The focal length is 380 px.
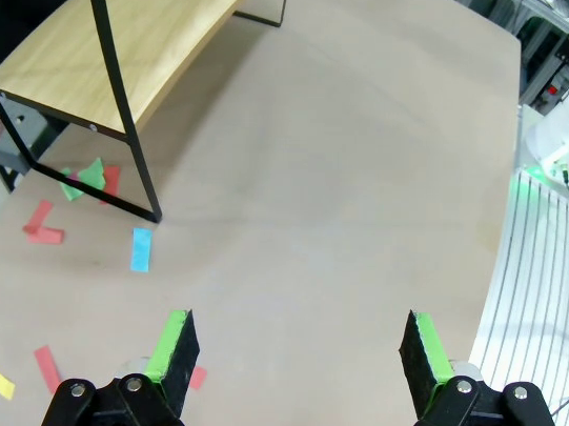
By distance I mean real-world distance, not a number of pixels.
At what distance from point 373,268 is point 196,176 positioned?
9.38 inches

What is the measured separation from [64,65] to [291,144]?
11.63 inches

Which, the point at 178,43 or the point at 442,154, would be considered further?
the point at 442,154

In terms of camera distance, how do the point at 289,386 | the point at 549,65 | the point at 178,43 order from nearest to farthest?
the point at 178,43
the point at 289,386
the point at 549,65

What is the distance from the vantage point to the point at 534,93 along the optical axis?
1.708 meters

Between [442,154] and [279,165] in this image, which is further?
[442,154]

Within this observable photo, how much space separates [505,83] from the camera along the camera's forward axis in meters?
0.641

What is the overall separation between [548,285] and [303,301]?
53.4cm

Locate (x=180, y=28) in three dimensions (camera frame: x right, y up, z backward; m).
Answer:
(-0.105, 0.183, -0.341)

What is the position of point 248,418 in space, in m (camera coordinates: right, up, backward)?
(-0.037, -0.204, -0.342)

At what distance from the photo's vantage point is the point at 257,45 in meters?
0.575

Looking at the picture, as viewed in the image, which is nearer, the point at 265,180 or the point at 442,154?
the point at 265,180

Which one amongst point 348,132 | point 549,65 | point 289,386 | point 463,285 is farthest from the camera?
point 549,65

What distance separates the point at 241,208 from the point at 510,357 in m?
0.510

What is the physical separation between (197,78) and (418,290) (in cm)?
41.9

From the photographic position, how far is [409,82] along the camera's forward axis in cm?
58.6

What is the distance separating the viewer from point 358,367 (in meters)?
0.378

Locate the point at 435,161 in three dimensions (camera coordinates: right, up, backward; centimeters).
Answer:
(21.7, 7.4, -51.6)

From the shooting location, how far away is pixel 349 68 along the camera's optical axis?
57.7 centimetres

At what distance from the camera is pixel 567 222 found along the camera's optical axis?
2.262 ft

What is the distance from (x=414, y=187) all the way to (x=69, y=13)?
48.1 centimetres

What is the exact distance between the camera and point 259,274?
412 millimetres

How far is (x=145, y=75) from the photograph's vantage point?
1.011 feet
